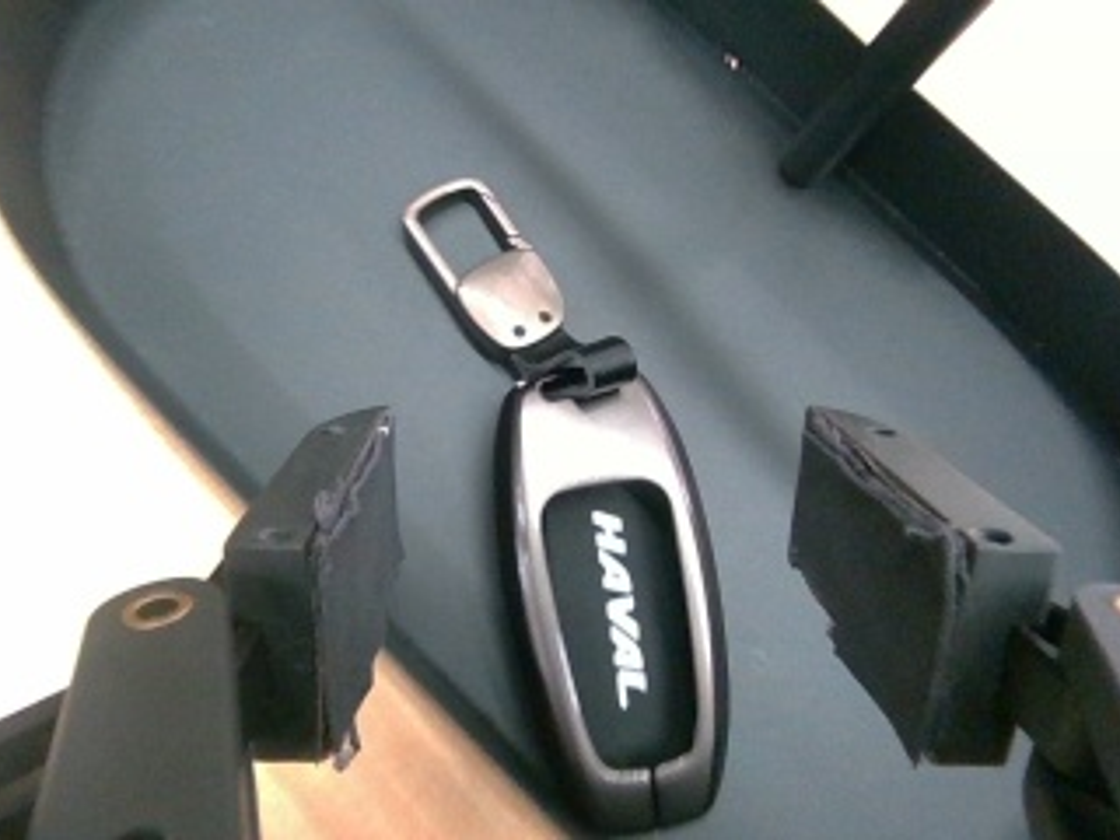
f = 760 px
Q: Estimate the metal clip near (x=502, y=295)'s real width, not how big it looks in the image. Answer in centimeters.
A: 2.1 cm
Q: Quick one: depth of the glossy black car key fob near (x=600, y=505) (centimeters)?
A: 15.1 cm
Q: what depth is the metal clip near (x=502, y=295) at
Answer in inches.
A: 6.6 in
